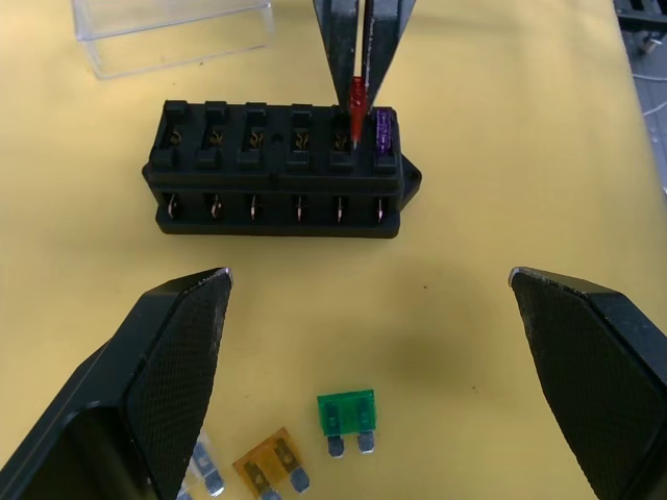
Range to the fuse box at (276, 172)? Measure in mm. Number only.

135

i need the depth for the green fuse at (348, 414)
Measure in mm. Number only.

122

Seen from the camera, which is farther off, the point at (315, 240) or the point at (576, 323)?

point at (315, 240)

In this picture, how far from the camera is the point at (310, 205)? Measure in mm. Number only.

145

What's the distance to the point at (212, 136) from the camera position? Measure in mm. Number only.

144

